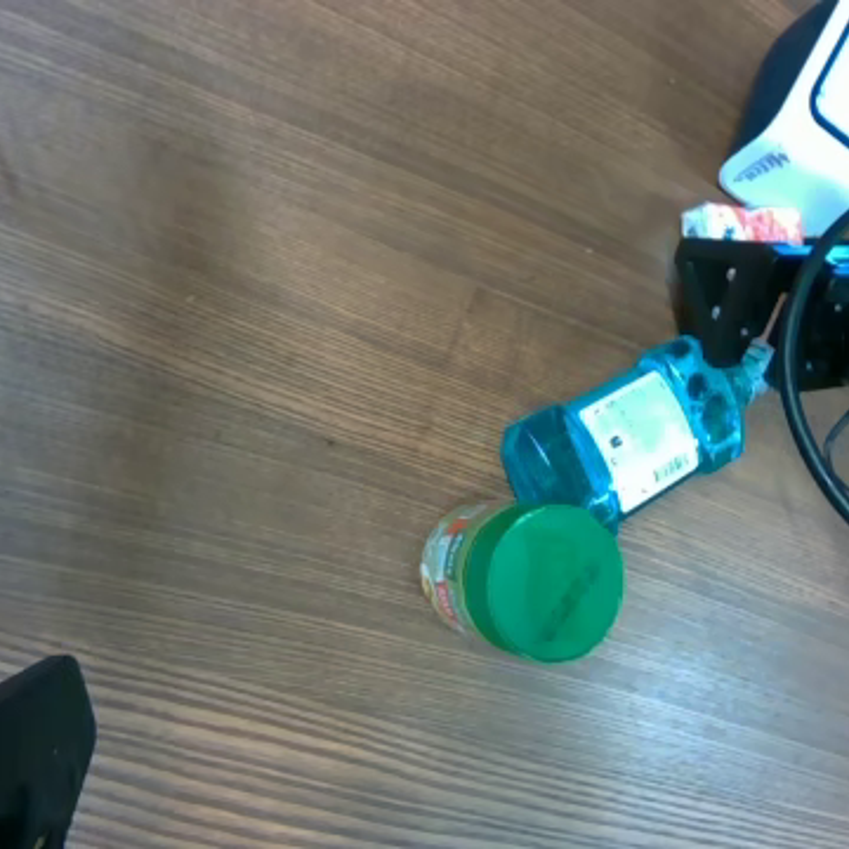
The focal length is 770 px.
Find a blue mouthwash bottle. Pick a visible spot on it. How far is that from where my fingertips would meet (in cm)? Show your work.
Where the fingertips would meet: pixel (470, 696), depth ~ 9.5 cm
Blue mouthwash bottle: pixel (604, 449), depth ~ 38.9 cm
Forward = object depth - fingertip depth = 38.9 - 9.5 = 29.4 cm
Right of the fingertips ~ 6.5 cm
Down from the fingertips ~ -2.2 cm
Distance = sqrt(forward**2 + right**2 + down**2) = sqrt(29.4**2 + 6.5**2 + (-2.2)**2) = 30.2 cm
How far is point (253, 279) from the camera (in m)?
0.362
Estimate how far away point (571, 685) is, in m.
0.409
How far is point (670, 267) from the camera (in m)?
0.459
